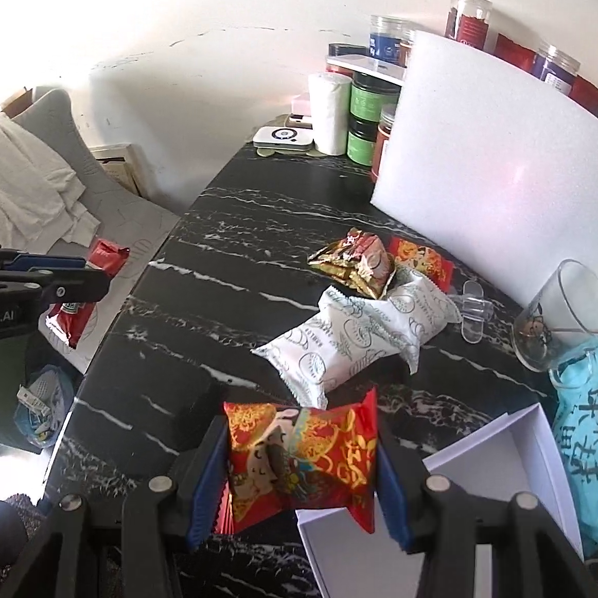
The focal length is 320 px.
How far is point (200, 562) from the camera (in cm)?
21.8
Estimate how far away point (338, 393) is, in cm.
28.1
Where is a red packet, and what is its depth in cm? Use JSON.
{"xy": [423, 258], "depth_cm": 33.3}
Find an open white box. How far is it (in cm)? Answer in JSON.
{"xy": [506, 471], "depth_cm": 22.7}
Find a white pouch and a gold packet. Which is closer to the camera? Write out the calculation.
White pouch: at (351, 338), depth ≈ 27.1 cm
Gold packet: at (354, 263), depth ≈ 31.5 cm
Comparison: 27.1 < 31.5
Closer to the camera: white pouch
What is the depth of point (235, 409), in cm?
11.3
